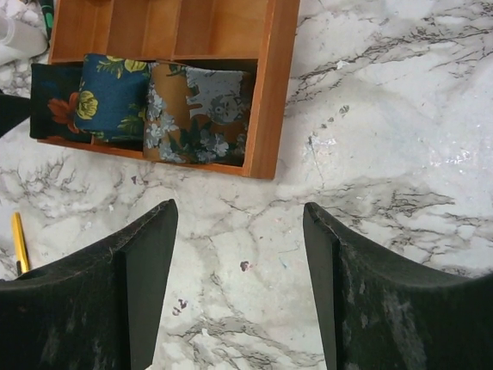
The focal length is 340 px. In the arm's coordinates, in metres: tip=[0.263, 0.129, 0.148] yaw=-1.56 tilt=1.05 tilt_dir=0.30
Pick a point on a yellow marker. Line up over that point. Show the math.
Yellow marker: pixel (21, 255)
Where the gripper would land: (321, 207)
Gap right in the image ≈ -0.386 m
Gap up in the image ≈ -0.058 m
Image right, in the arm's axes = (cos(yaw), sin(yaw)) = (cos(-1.56), sin(-1.56)) = (0.011, -1.000)
Image up, in the arm's axes = (-sin(yaw), cos(yaw)) = (1.000, 0.011)
Move = gap right × image right + gap up × image up = -0.386 × (0.011, -1.000) + (-0.058) × (1.000, 0.011) = (-0.062, 0.385) m
New position = tip + move = (0.263, 0.129) + (-0.062, 0.385) = (0.201, 0.514) m
Distance to move = √((-0.062)² + 0.385²) = 0.390 m
Already lined up (within 0.02 m)? 0.390 ≥ 0.02, so no
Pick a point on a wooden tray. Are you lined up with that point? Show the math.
Wooden tray: pixel (206, 12)
Where the gripper would land: (321, 207)
Gap right in the image ≈ -0.095 m
Gap up in the image ≈ 0.181 m
Image right, in the arm's axes = (cos(yaw), sin(yaw)) = (cos(-1.56), sin(-1.56)) = (0.011, -1.000)
Image up, in the arm's axes = (-sin(yaw), cos(yaw)) = (1.000, 0.011)
Move = gap right × image right + gap up × image up = -0.095 × (0.011, -1.000) + 0.181 × (1.000, 0.011) = (0.180, 0.097) m
New position = tip + move = (0.263, 0.129) + (0.180, 0.097) = (0.443, 0.226) m
Distance to move = √(0.180² + 0.097²) = 0.204 m
Lined up (within 0.02 m)? 0.204 ≥ 0.02, so no
